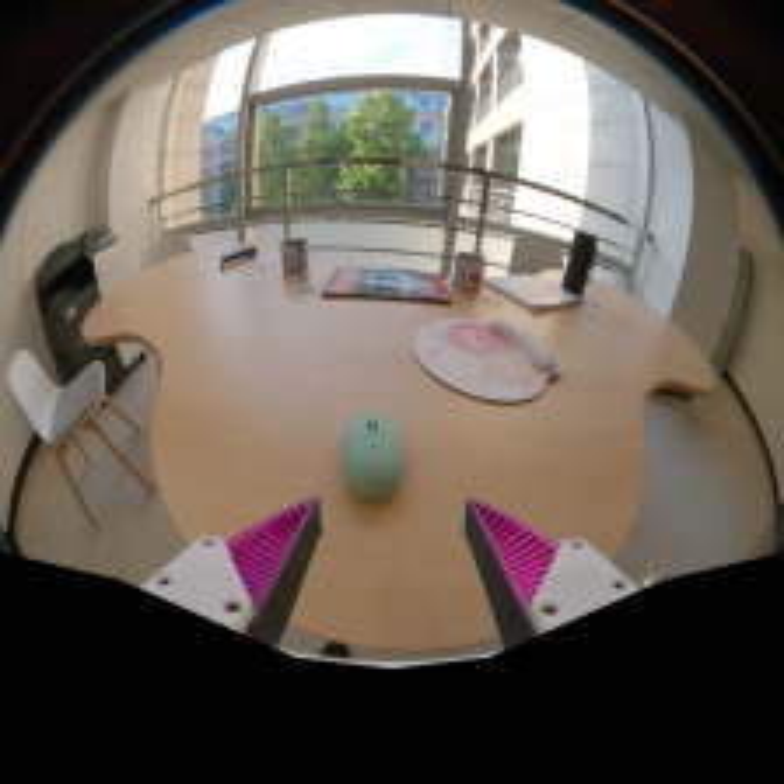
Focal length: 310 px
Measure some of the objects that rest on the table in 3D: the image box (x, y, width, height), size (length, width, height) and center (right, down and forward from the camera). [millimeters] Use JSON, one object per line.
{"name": "green computer mouse", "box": [343, 413, 59, 87], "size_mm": [88, 53, 30], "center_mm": [-19, 62, 291]}

